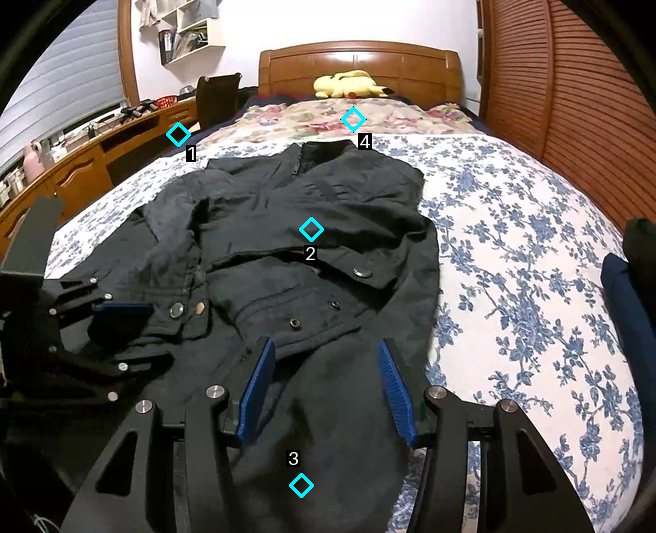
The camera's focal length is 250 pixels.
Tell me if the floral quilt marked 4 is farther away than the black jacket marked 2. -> Yes
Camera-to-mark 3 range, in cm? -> 9.9
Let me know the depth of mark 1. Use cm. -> 137.5
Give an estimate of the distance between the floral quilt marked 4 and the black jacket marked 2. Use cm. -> 98.0
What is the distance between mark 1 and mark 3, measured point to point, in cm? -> 197.9
